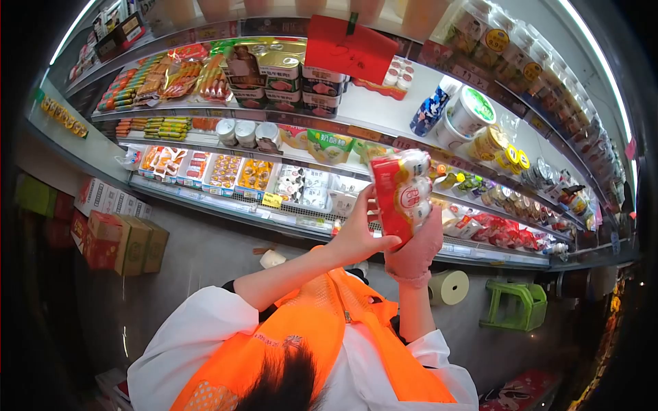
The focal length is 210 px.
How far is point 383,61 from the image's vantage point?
0.933 feet

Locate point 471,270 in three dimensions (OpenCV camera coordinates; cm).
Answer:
(110.9, 52.2, 134.5)

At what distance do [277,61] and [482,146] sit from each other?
1.907ft

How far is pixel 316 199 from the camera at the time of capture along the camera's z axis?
101.9 centimetres

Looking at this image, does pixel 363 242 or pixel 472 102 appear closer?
pixel 363 242

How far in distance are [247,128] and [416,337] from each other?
31.38 inches

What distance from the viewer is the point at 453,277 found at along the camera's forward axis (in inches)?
44.74

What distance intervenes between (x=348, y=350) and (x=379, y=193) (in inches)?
8.58

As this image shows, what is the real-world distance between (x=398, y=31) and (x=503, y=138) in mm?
418

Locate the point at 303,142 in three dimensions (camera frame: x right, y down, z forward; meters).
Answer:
(-0.102, -0.228, 0.746)

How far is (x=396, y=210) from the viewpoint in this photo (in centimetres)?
30.7

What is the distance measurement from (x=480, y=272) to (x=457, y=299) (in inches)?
19.87

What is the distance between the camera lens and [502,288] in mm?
1169

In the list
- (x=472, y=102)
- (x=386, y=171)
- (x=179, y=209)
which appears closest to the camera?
(x=386, y=171)

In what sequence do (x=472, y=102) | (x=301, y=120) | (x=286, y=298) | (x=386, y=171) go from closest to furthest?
1. (x=386, y=171)
2. (x=286, y=298)
3. (x=472, y=102)
4. (x=301, y=120)

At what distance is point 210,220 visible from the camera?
3.776 feet

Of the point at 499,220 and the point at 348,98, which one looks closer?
the point at 348,98

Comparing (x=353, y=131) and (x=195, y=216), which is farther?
(x=195, y=216)

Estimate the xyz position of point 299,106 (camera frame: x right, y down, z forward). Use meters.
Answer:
(-0.083, -0.252, 0.496)

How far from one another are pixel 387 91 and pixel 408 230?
17.37 inches

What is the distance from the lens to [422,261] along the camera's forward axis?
319mm

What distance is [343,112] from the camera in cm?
54.3

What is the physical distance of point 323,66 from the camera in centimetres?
32.0
